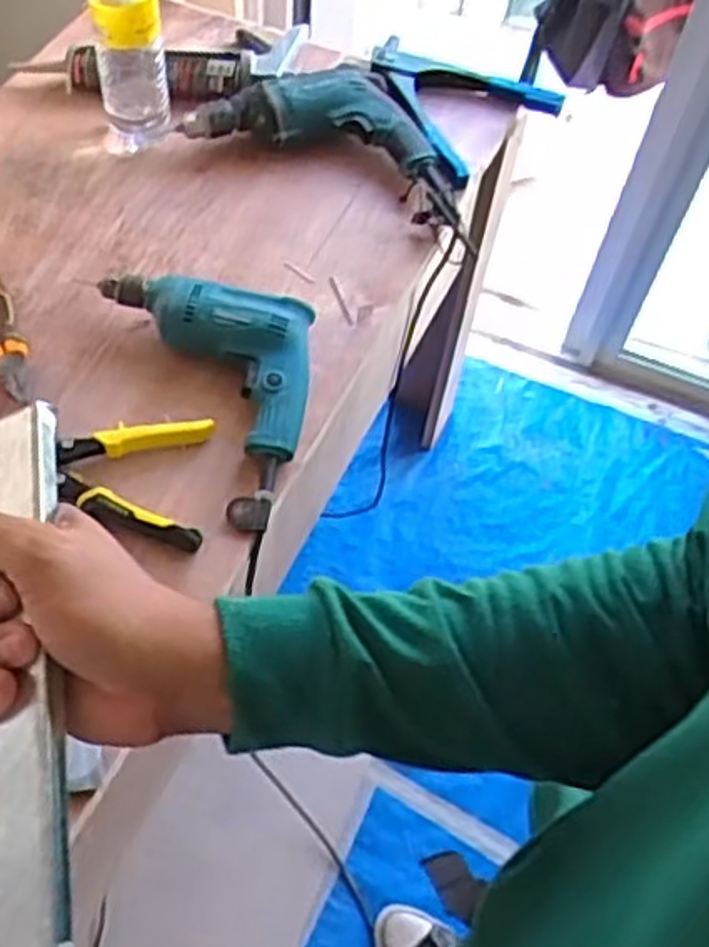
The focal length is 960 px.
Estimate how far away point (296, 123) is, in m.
1.096
